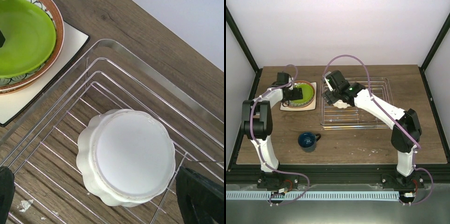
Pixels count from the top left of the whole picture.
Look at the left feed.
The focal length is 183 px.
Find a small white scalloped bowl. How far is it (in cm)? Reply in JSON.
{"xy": [129, 157], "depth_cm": 22.6}
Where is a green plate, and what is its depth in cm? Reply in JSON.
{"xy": [13, 42], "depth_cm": 28.2}
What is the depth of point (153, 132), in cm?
24.4
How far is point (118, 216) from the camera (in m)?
0.273
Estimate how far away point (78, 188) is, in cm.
27.3
